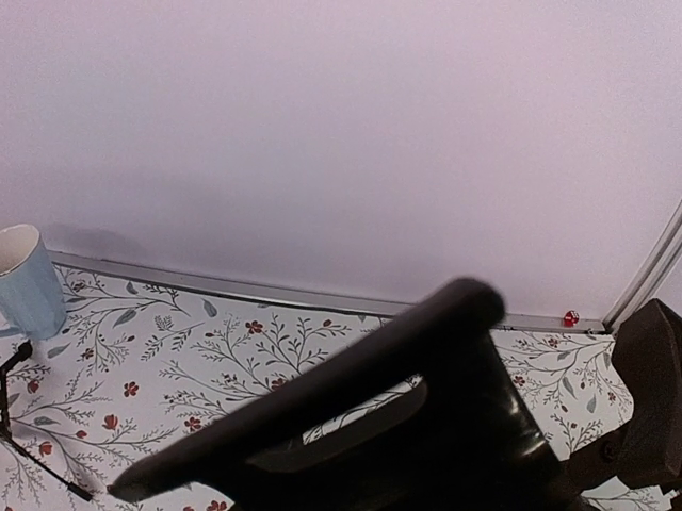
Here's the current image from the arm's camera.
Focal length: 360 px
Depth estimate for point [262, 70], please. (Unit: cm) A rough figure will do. 29 cm
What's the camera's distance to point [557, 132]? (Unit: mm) 307 mm
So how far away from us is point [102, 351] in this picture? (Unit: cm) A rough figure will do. 31 cm
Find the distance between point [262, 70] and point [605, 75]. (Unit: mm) 332 mm
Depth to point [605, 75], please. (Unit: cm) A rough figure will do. 26 cm
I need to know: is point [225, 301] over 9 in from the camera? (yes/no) Yes
